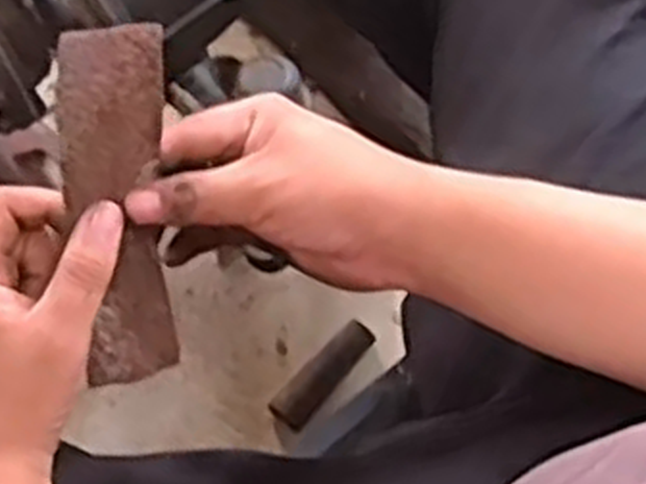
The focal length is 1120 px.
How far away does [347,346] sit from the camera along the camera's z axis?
908 millimetres

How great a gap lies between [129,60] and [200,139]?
0.175 ft

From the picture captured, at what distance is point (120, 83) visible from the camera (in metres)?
0.479

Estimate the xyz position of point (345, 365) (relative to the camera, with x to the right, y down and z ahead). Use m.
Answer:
(0.017, 0.099, 0.908)

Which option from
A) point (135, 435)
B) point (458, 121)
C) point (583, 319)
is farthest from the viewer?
point (135, 435)

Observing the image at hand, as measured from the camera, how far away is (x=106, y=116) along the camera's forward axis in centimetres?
48.1

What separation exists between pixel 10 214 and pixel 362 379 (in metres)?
0.456

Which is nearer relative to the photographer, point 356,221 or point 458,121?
point 356,221

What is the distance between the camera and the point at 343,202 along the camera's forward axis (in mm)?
495

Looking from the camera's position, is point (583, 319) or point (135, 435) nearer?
point (583, 319)

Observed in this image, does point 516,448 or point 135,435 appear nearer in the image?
point 516,448

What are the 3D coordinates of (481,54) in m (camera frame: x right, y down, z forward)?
(0.093, -0.110, 0.657)

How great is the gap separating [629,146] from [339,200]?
0.191m

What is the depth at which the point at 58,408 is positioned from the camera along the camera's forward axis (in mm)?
487

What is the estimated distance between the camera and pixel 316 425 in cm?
89.0

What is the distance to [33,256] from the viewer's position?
20.31 inches

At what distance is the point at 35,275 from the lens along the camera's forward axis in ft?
1.692

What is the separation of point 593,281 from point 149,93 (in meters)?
0.207

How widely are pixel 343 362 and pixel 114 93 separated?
47.0 cm

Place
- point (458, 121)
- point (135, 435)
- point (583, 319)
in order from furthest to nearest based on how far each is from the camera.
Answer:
point (135, 435), point (458, 121), point (583, 319)

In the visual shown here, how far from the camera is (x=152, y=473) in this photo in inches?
25.07

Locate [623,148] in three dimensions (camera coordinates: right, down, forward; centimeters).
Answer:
(15.9, -5.0, 60.2)

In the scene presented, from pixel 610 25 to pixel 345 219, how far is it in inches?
9.31
